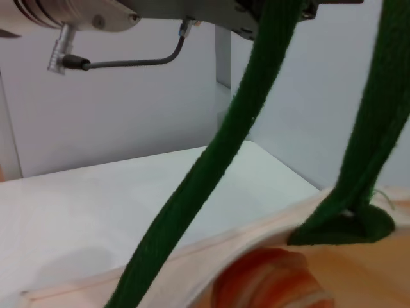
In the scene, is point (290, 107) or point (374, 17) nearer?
point (374, 17)

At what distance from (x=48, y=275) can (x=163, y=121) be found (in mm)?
397

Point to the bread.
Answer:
(269, 286)

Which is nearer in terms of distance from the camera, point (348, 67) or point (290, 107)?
point (348, 67)

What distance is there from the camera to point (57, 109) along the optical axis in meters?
0.669

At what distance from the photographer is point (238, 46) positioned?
2.514 ft

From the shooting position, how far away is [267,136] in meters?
0.745

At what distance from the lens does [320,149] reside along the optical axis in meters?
0.599

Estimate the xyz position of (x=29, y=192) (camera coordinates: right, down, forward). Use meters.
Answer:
(-0.286, 0.060, 0.621)

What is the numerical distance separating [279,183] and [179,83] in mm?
287

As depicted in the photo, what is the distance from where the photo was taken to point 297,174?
25.90 inches

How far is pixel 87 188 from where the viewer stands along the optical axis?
0.629 m

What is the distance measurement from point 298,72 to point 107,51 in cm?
32.2

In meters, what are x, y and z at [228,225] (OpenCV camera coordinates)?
(0.025, 0.094, 0.512)

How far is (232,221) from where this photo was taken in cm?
52.2

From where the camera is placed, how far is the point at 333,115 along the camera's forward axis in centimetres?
55.6

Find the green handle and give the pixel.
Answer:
[211, 166]

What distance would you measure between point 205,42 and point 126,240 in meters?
0.429
